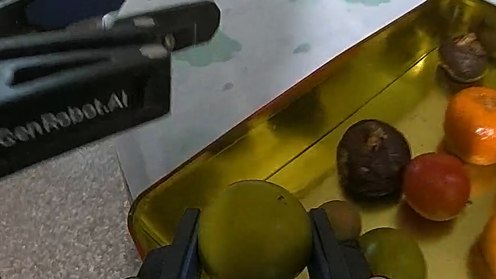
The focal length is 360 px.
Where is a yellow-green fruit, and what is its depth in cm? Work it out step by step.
Pixel: (254, 232)
Edge pixels: (198, 238), (311, 238)
Apparent size = 311 - 198 = 113 px
True size: about 3.2 cm
Distance = focal length * true size / apparent size = 360 * 3.2 / 113 = 10.2 cm
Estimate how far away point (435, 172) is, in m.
0.140
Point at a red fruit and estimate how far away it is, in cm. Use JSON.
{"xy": [435, 177], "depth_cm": 14.0}
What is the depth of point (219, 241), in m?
0.095
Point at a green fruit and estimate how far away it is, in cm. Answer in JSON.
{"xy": [393, 256], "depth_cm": 12.1}
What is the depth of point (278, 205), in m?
0.100
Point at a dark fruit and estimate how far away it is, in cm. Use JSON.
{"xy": [373, 153], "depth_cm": 15.9}
